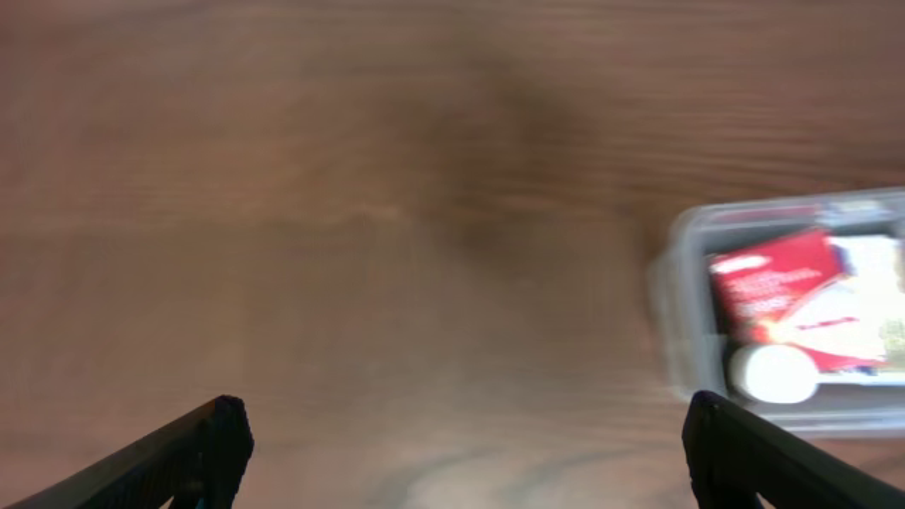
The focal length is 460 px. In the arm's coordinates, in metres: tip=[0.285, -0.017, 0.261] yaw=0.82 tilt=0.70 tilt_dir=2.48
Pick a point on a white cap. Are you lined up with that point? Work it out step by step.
White cap: pixel (774, 373)
Going straight down, the gripper lands at: (479, 382)
Offset right in the image: about 0.205 m
Offset up in the image: about 0.008 m
Image right, in the arm's axes = (cos(yaw), sin(yaw)) = (cos(0.82), sin(0.82)) = (0.682, 0.731)
Image up, in the arm's axes = (-sin(yaw), cos(yaw)) = (-0.731, 0.682)
Move = offset right * image right + offset up * image up = 0.205 * (0.682, 0.731) + 0.008 * (-0.731, 0.682) = (0.134, 0.155) m
New position = tip + move = (0.285, -0.017) + (0.134, 0.155) = (0.419, 0.138) m
Length of the move = sqrt(0.134^2 + 0.155^2) = 0.205 m
Lined up (within 0.02 m)? 0.205 >= 0.02, so no
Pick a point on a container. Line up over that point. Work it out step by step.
Container: pixel (850, 410)
Going straight down, the gripper lands at: (479, 382)
Offset right in the image: about 0.270 m
Offset up in the image: about -0.016 m
Image right, in the arm's axes = (cos(yaw), sin(yaw)) = (cos(0.82), sin(0.82)) = (0.682, 0.731)
Image up, in the arm's axes = (-sin(yaw), cos(yaw)) = (-0.731, 0.682)
Move = offset right * image right + offset up * image up = 0.270 * (0.682, 0.731) + (-0.016) * (-0.731, 0.682) = (0.196, 0.186) m
New position = tip + move = (0.285, -0.017) + (0.196, 0.186) = (0.481, 0.169) m
Length of the move = sqrt(0.196^2 + 0.186^2) = 0.270 m
Lined up before moving (within 0.02 m)? 0.270 >= 0.02, so no
